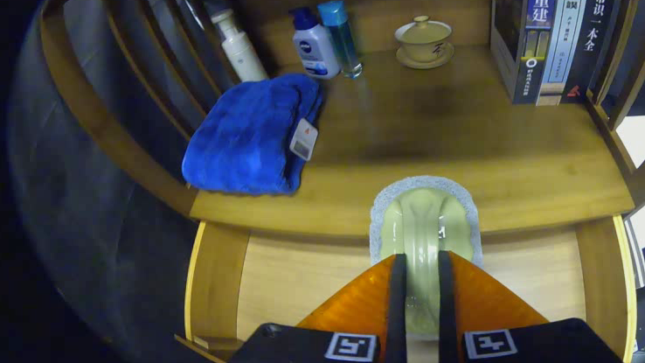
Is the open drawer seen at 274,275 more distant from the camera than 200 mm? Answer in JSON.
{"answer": true}

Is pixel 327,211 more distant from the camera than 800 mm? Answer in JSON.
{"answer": false}

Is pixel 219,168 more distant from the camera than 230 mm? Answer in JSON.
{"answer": true}

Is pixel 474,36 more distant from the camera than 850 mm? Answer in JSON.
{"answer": false}

